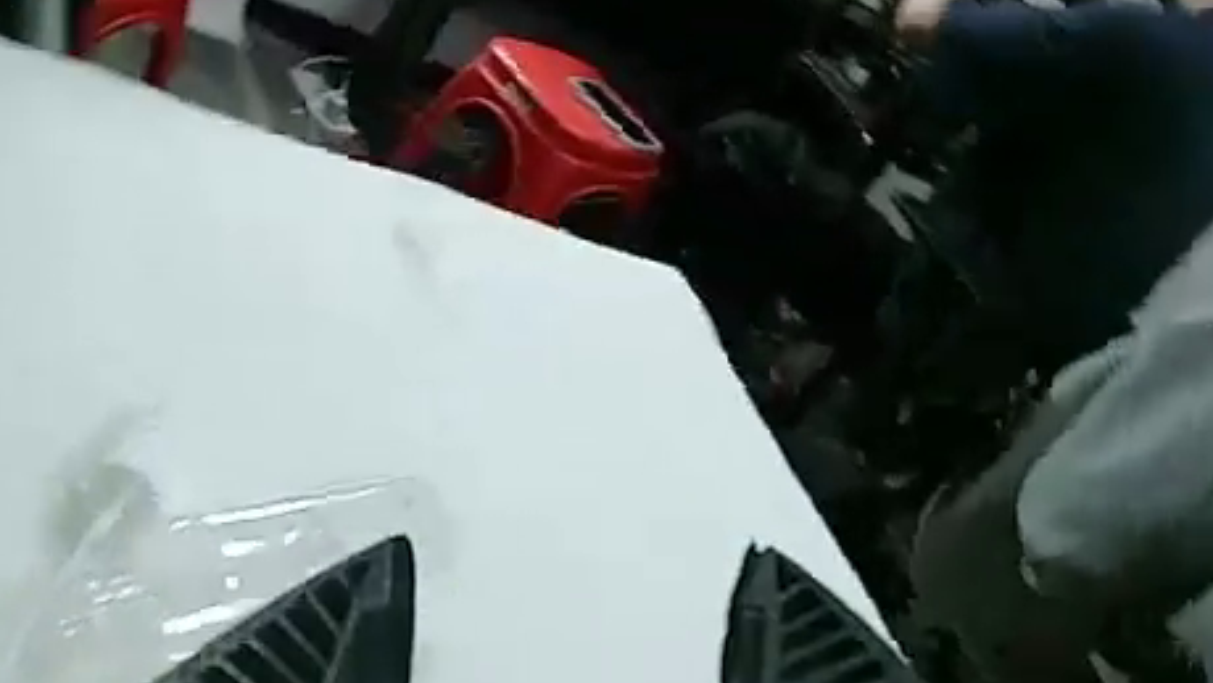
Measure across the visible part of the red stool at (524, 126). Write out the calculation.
True size ≈ 34.7 cm
Edges: (442, 95), (656, 177)
Size in the image = √((656 − 442)² + (177 − 95)²) = 229 px
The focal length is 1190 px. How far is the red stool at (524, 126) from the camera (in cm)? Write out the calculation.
Depth = focal length × true size ÷ size in the image = 1190 × 34.7 ÷ 229 = 180.3 cm
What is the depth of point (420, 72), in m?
2.188
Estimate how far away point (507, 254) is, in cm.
56.9
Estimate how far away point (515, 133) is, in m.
1.687
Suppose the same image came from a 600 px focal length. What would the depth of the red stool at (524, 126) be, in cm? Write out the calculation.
Depth = focal length × true size ÷ size in the image = 600 × 34.7 ÷ 229 = 90.9 cm
